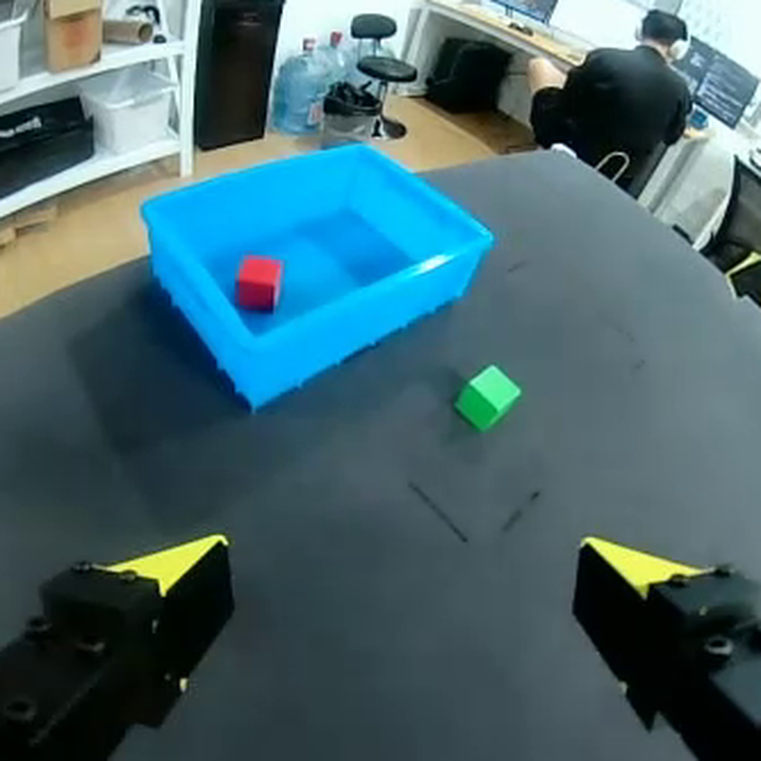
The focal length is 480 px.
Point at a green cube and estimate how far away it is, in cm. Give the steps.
Pixel: (488, 397)
Edge pixels: (463, 420), (507, 376)
Size in the image = √((507 - 463)² + (420 - 376)²) = 62 px
Physical size ≈ 4.3 cm
Distance = focal length × physical size / size in the image = 480 × 4.3 / 62 = 33.3 cm
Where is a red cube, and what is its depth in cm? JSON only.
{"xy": [258, 279], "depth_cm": 32.8}
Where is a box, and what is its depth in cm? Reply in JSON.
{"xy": [338, 326], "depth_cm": 30.3}
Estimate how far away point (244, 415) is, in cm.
30.0
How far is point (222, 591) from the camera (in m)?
0.099
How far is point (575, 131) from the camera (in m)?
1.651
